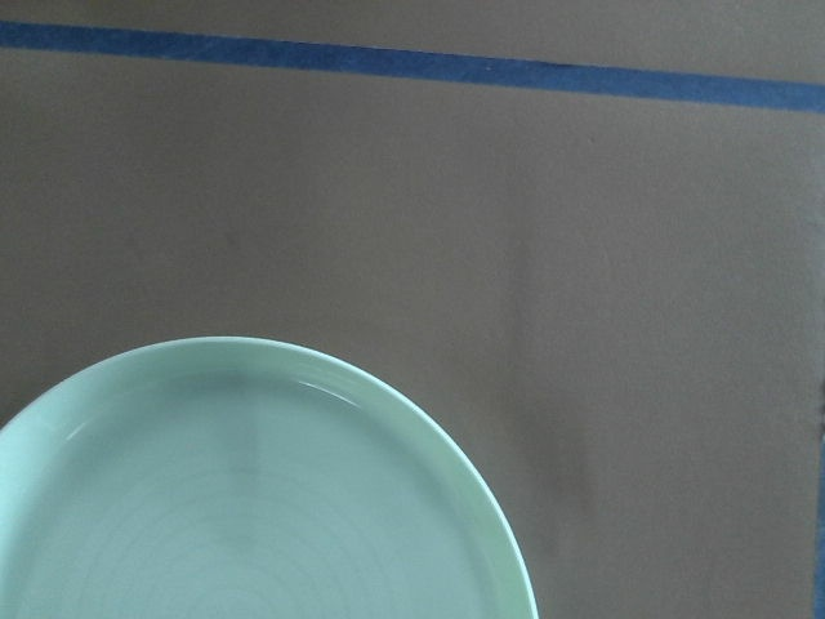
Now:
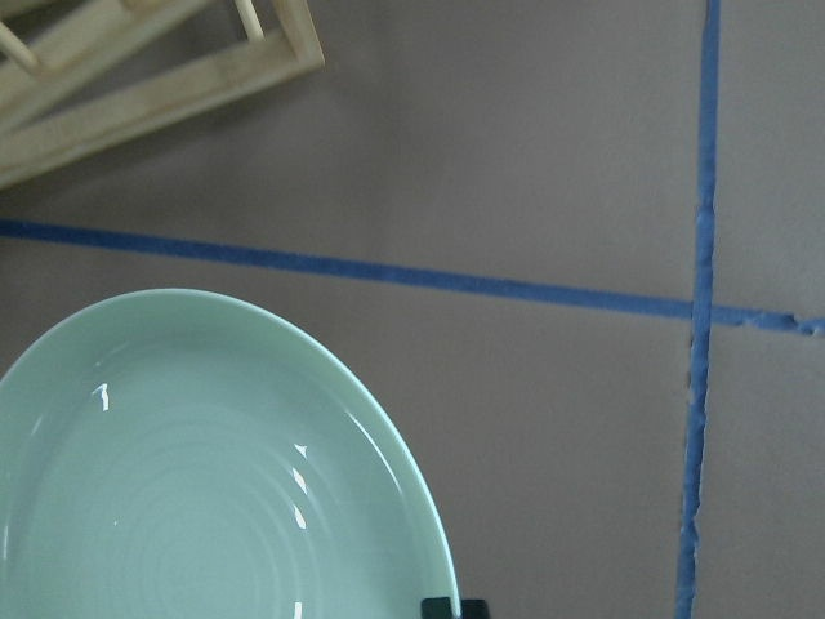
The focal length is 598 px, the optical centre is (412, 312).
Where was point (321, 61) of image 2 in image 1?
out of view
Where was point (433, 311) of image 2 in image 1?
[425, 108]
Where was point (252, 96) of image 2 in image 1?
out of view
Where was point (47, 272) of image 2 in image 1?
out of view
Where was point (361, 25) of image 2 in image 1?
out of view
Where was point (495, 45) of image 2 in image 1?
out of view
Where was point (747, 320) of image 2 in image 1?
out of view
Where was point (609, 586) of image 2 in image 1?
[702, 519]
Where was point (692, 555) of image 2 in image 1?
out of view
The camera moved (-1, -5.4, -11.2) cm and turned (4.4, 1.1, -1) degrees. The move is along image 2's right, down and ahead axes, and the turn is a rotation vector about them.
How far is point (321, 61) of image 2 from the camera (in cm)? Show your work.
Same point in image 1: out of view, so can't triangulate
Estimated depth: about 34.9 cm
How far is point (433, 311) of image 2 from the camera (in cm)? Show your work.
Same point in image 1: (425, 108)
Lens distortion: small
Without the rotation = (425, 108) rotated by (-4.4, -1.1, 1) degrees = (416, 158)
Parallax in y = 158 - 311 = -153 px
Pixels from centre = 158 - 312 = -154 px
Depth = (focal length * move down - pixels from centre * move ahead) / parallax = (598 * (-5.4) - (-154) * (-11.2)) / (-153) = (-3229.2 - 1724.8) / (-153) = -4954 / (-153) = 32.4 cm
